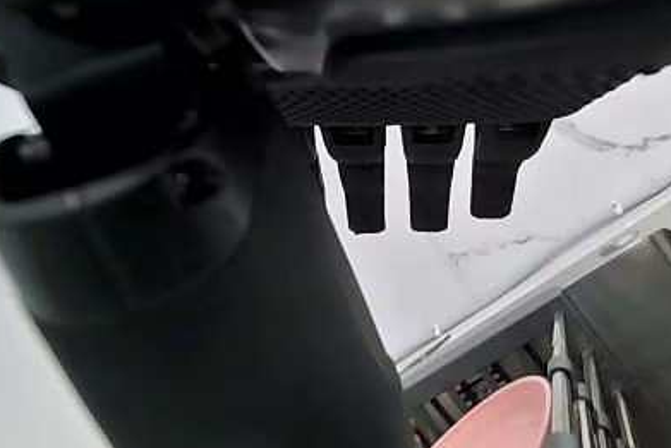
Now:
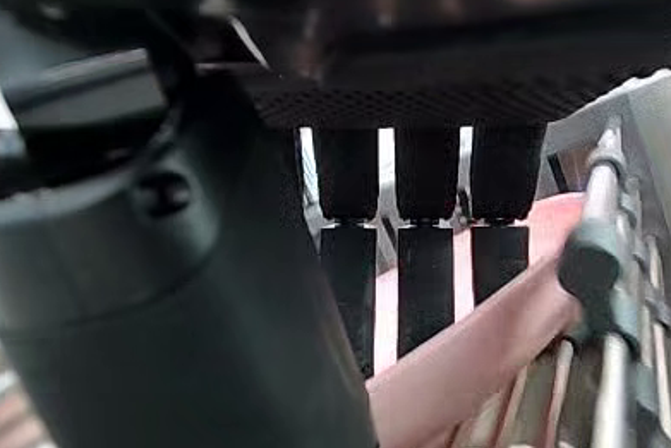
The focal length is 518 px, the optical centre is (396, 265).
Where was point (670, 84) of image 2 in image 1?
[595, 278]
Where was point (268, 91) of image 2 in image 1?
on the gripper
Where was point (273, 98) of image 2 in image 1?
on the gripper
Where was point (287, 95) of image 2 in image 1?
on the gripper
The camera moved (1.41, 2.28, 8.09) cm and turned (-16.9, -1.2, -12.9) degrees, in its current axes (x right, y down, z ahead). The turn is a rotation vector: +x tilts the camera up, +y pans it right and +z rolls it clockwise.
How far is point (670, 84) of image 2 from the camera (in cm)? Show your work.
Same point in image 1: (595, 278)
Lens distortion: small
With the camera's turn undone = (595, 278) rotated by (16.9, 1.2, 12.9) degrees = (622, 170)
Disparity in y = 170 − 84 = 86 px
Pixels from centre = 170 − 265 = -95 px
Depth = (focal length × move down − pixels from centre × move ahead) ÷ disparity = (518 × 2.28 − (-95) × 8.09) ÷ 86 = (1181.04 − (-768.55)) ÷ 86 = 1949.59 ÷ 86 = 22.7 cm
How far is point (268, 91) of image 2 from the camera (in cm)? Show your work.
Same point in image 1: it moves with the camera, so can't triangulate
Depth ≈ 7.8 cm
